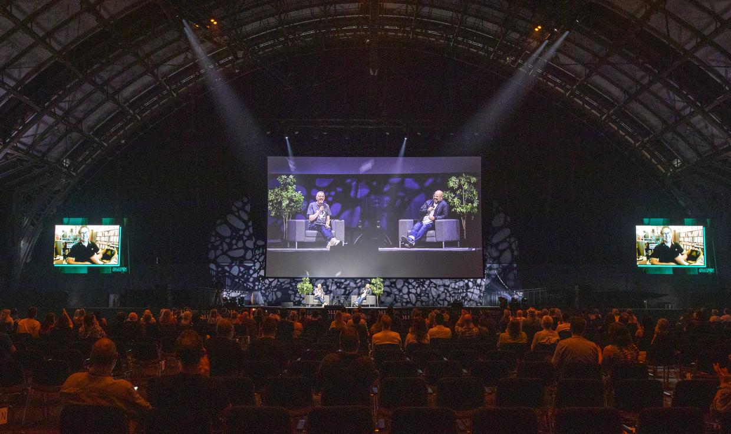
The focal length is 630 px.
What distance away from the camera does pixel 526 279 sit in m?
22.8

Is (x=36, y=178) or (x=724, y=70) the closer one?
(x=724, y=70)

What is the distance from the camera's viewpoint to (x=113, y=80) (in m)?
19.8

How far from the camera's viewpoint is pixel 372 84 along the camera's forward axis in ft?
72.9

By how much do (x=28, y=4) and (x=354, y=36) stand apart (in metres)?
10.3

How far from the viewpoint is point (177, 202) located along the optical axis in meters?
23.0

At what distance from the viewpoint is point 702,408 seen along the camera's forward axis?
5219mm

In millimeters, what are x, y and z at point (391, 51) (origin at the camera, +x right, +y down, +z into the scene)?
(931, -5859, 22359)

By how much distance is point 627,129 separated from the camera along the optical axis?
72.7 ft

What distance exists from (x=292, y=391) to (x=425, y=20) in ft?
58.1

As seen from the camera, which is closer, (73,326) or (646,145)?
(73,326)

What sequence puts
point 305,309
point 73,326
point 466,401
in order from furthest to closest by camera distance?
point 305,309 > point 73,326 > point 466,401

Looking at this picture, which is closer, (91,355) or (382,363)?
(91,355)

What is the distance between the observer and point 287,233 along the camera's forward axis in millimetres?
22078

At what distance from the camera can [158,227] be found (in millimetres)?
22812

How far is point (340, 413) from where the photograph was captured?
3566mm

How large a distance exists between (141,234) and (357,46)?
1027 centimetres

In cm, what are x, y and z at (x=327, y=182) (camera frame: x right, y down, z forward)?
(-135, -124, 2244)

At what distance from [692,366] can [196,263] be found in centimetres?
1750

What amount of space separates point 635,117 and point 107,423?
21377 mm

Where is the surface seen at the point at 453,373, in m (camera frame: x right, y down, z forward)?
(0.90, 1.61, 6.50)

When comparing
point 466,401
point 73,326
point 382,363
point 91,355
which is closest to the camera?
point 91,355

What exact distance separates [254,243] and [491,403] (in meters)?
16.9
